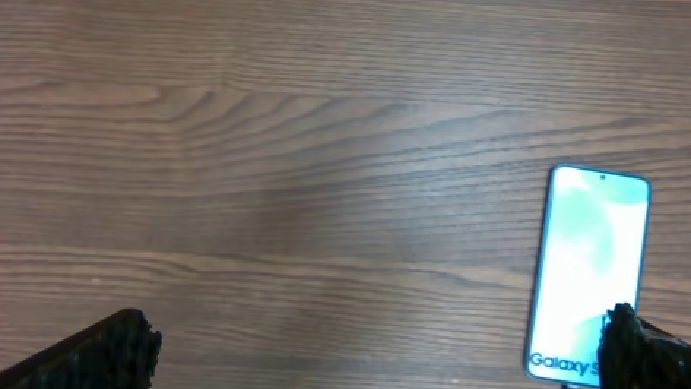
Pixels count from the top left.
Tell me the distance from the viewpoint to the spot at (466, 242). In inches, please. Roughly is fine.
approximately 14 in
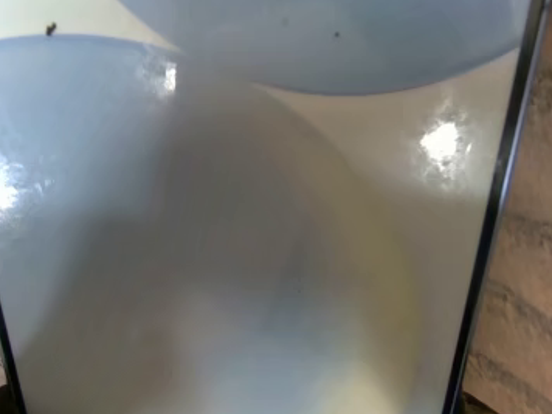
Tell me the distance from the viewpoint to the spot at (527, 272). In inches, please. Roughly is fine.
approximately 3 in
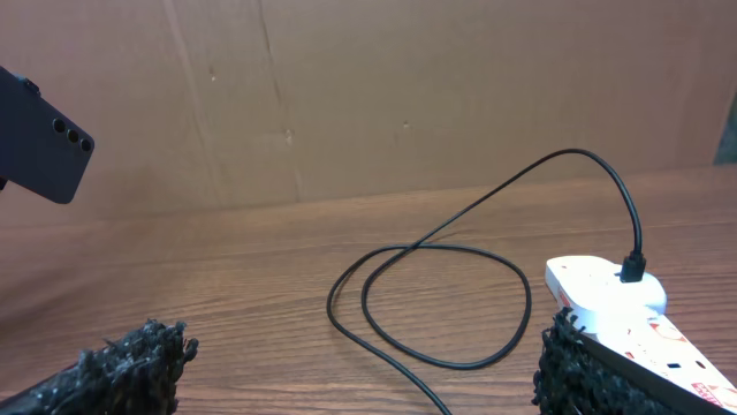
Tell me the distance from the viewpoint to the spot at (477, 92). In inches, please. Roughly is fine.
approximately 22 in
